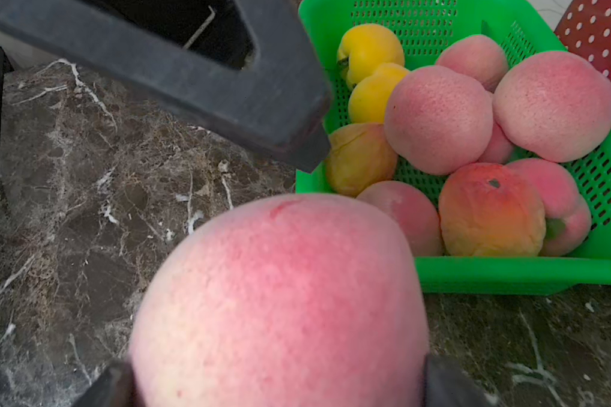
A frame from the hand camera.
If this photo were printed mirror-reversed across a two-page spread, which page would the pink peach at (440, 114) be on, left or right? left
Should someone who says the pink peach appears left of the gripper in the wrist camera view be corrected? yes
